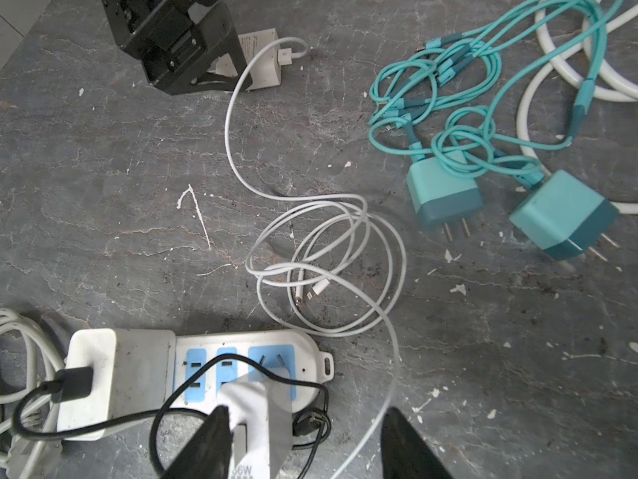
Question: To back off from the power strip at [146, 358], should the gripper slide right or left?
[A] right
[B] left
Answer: [A] right

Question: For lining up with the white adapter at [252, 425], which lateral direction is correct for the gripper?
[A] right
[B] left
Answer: [B] left

